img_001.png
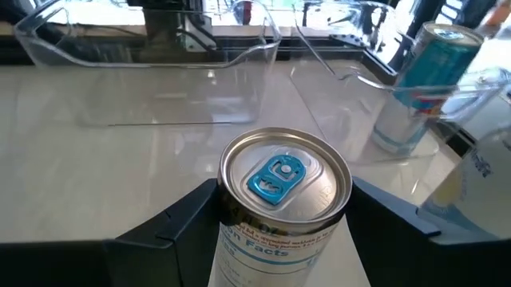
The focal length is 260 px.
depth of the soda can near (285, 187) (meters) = 0.09
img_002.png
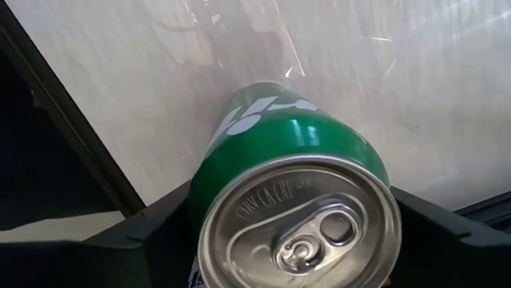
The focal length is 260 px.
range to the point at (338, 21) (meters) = 0.17
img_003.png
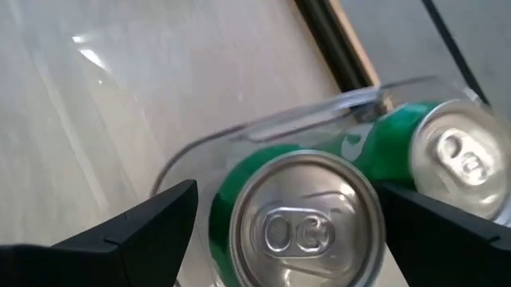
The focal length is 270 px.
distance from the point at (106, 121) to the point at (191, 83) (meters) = 0.07
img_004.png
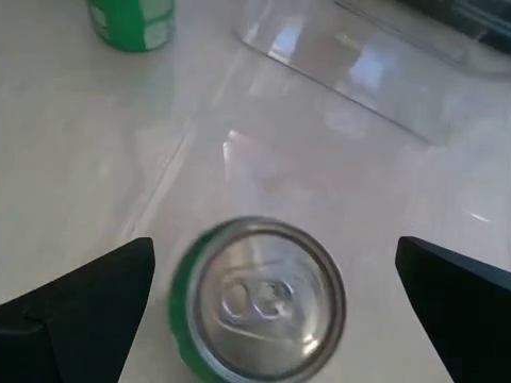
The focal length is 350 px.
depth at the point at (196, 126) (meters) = 0.28
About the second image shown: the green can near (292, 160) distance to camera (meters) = 0.07
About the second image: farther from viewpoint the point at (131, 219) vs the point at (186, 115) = point at (186, 115)
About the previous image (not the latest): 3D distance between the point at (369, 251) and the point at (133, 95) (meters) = 0.20
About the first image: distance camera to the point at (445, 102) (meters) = 0.26
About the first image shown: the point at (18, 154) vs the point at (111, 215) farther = point at (18, 154)
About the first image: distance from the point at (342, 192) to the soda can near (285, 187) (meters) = 0.02
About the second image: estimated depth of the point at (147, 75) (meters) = 0.18
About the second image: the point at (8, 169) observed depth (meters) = 0.22
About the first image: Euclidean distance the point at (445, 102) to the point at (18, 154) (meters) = 0.44
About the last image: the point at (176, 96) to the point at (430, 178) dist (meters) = 0.23
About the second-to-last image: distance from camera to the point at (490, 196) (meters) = 0.11
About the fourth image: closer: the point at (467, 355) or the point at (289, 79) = point at (467, 355)
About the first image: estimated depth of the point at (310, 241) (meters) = 0.09
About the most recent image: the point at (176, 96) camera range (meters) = 0.28
